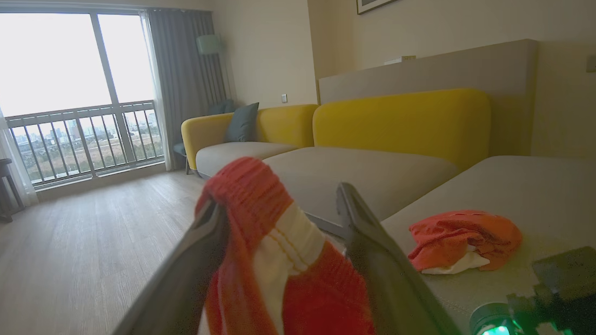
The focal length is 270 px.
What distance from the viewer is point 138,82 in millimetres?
3342

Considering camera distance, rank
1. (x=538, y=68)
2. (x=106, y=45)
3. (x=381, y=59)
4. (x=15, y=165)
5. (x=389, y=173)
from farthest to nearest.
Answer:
(x=106, y=45), (x=15, y=165), (x=381, y=59), (x=538, y=68), (x=389, y=173)

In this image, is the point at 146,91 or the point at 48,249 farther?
the point at 146,91

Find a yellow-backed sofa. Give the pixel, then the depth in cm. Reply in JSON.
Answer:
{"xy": [403, 118], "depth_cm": 150.1}

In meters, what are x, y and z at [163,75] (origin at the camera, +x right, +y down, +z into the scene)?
(-1.708, -1.172, 3.278)

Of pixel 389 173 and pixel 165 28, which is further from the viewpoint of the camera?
pixel 165 28

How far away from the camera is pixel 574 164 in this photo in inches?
38.06

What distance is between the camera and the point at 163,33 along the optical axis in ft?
10.498

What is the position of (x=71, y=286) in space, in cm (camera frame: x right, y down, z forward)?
(-109.5, 57.6, 123.3)

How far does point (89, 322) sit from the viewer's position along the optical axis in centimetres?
99.7

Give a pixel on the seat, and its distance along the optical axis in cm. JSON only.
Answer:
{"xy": [533, 183], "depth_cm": 84.9}

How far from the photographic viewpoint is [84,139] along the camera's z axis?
3.092m

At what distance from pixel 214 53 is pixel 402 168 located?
10.687 feet

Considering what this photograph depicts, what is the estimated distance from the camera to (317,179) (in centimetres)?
133.5

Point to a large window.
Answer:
(63, 86)

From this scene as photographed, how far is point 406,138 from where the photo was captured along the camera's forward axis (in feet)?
4.928

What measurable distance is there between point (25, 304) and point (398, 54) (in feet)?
8.884

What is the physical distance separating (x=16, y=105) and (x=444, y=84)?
4.082 m

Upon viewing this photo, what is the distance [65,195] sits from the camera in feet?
9.461

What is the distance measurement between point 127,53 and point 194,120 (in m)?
1.501
